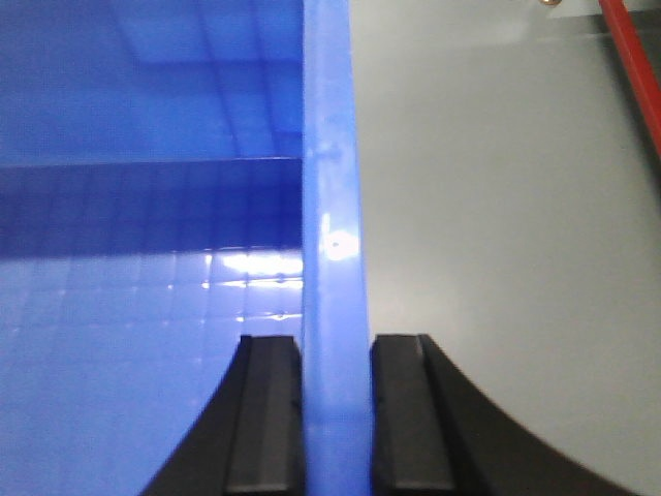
(1) Which is at a greater distance from the camera, the point at (576, 317) or the point at (135, 427)? Answer in a sentence.
Solution: Comparing the point at (135, 427) and the point at (576, 317), the more distant object is the point at (576, 317).
(2) Estimate depth: the point at (630, 330). [cm] Answer in a sentence.
Solution: The z-distance from the camera to the point at (630, 330) is 121.4 cm.
(3) The point at (208, 39) and the point at (18, 140): which of them is farther from the lens? Answer in a sentence.
Solution: Between the point at (208, 39) and the point at (18, 140), the more distant from the lens is the point at (18, 140).
(4) Which one is more in the foreground, the point at (440, 216) or the point at (23, 245)? Answer in a sentence.
Solution: Comparing the point at (440, 216) and the point at (23, 245), the smaller distance from the camera belongs to the point at (23, 245).
(5) Estimate the true distance between the point at (208, 39) and the point at (440, 216). [cm] Answer in a sentence.
Solution: The vector from the point at (208, 39) to the point at (440, 216) has a length of 106.4 cm.
